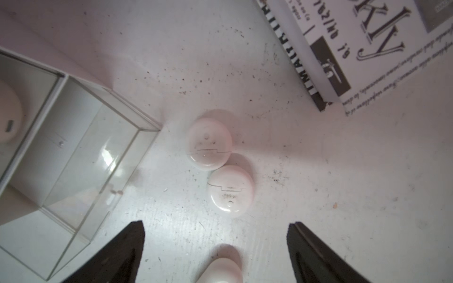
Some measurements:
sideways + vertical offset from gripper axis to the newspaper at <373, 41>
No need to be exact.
Right by 114 mm, then up by 97 mm.
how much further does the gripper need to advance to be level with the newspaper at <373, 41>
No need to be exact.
75 mm.
